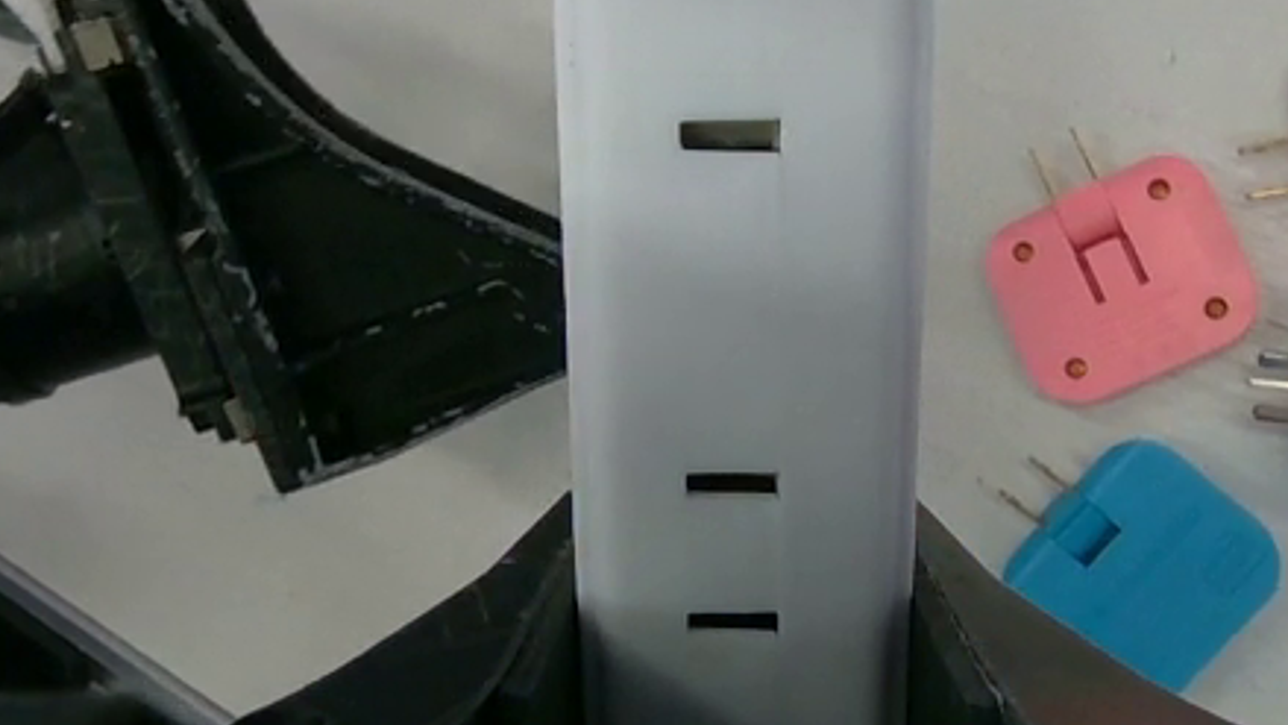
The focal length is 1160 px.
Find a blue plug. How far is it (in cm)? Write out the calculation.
Pixel: (1148, 559)
Endpoints: (1064, 495), (1233, 635)
Size in pixels = √((1233 − 1064)² + (635 − 495)²) = 219 px
Real size ≈ 5.6 cm
Depth = focal length × real size / size in pixels = 1160 × 5.6 / 219 = 29.7 cm
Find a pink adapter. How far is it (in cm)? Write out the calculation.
Pixel: (1122, 280)
Endpoints: (1011, 328), (1235, 232)
Size in pixels = √((1235 − 1011)² + (328 − 232)²) = 244 px
Real size ≈ 6.4 cm
Depth = focal length × real size / size in pixels = 1160 × 6.4 / 244 = 30.4 cm
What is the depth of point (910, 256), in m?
0.10
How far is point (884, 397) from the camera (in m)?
0.10
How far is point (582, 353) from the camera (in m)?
0.10
